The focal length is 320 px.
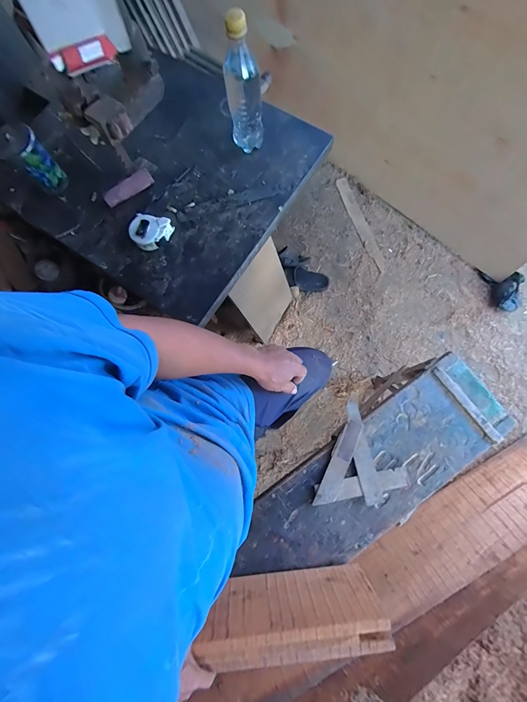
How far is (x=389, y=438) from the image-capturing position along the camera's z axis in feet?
2.938

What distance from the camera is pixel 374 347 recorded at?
1.456m

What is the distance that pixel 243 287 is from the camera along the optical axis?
3.708 ft

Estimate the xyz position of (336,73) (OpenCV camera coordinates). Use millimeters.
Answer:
(320, -1224, 1412)

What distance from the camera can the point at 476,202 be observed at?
54.26 inches

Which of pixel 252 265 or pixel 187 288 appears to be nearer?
pixel 187 288

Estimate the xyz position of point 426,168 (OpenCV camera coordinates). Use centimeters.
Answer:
(71.7, -80.3, 141.0)

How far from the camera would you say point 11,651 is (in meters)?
0.118

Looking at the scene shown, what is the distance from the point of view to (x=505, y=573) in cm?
107.5

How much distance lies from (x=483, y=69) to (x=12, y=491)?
5.511 ft

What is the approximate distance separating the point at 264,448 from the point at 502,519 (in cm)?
89.8

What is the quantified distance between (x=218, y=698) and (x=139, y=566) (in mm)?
1305

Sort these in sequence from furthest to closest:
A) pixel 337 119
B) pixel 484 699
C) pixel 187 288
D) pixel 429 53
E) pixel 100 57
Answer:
pixel 337 119
pixel 429 53
pixel 484 699
pixel 187 288
pixel 100 57

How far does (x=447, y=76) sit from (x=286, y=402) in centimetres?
137.1

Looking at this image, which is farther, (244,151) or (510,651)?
(510,651)

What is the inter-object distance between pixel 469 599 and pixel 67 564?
1.385 meters

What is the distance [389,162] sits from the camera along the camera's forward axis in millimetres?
1487

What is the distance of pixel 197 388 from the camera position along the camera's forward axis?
1.715ft

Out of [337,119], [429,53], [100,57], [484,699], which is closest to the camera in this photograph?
[100,57]

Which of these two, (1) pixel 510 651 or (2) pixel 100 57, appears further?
(1) pixel 510 651

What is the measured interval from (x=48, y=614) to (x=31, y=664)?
0.015 meters

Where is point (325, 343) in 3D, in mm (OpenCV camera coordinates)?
(287, -33, 1476)

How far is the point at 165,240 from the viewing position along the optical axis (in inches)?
24.29
